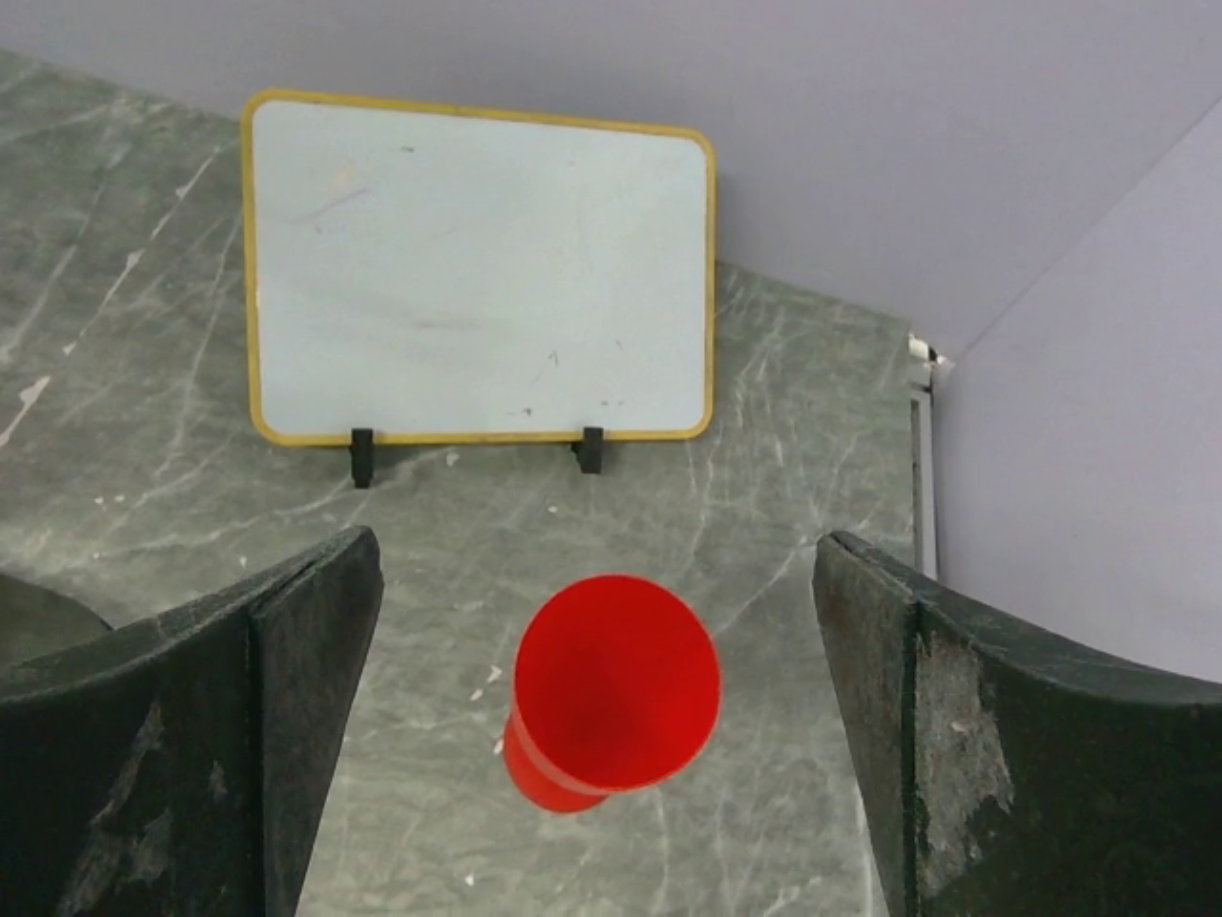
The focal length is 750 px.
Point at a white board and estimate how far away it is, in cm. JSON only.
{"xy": [468, 276], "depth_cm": 48.0}
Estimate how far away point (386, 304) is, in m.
0.469
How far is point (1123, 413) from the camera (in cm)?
44.7
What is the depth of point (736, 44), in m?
0.490
